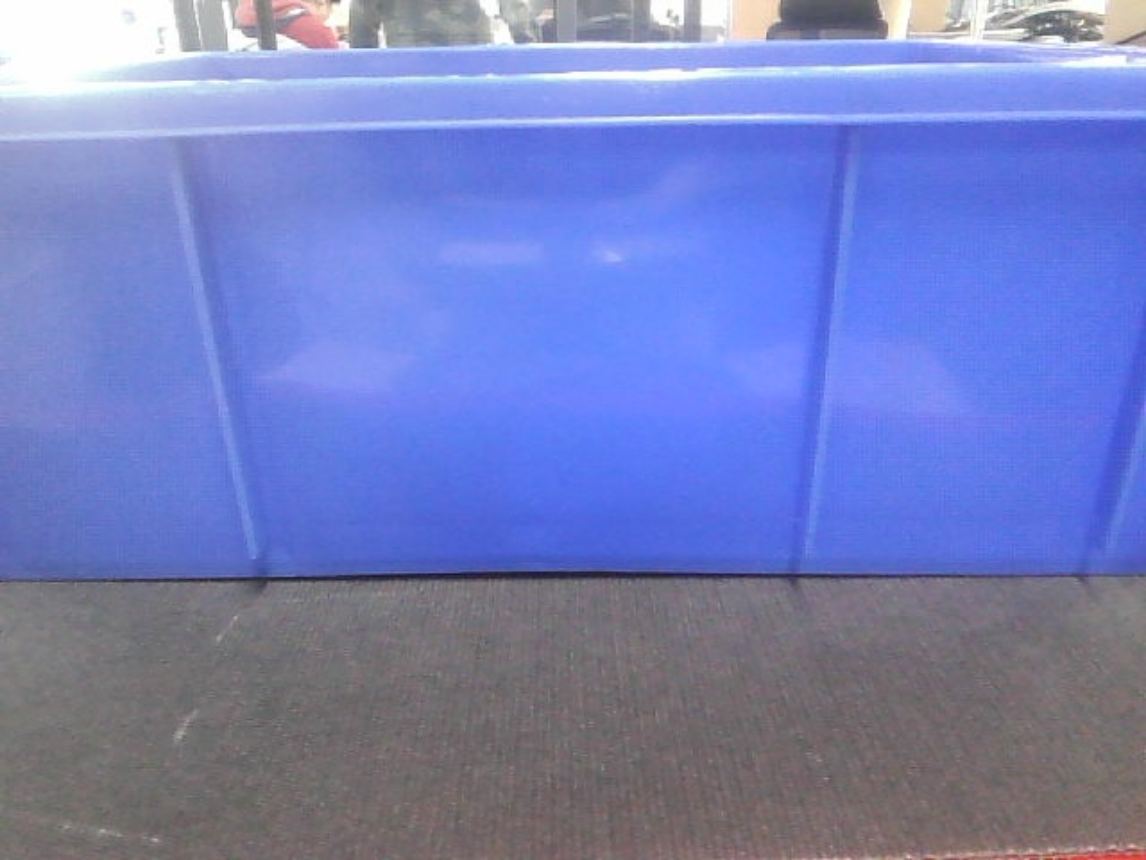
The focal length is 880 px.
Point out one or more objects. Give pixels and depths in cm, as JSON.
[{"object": "blue plastic bin", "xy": [709, 309], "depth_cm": 27.4}, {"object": "dark conveyor belt", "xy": [425, 713], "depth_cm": 26.1}]
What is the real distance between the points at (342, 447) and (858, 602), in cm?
18.6
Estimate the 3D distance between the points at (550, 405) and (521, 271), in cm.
4.6
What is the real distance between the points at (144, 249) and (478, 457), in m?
0.123
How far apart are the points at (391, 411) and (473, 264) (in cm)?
5.7
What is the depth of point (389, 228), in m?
0.266
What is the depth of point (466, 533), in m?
0.313
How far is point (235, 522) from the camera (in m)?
0.315
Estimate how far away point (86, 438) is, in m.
0.302
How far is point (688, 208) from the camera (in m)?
0.261
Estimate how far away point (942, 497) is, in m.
0.304
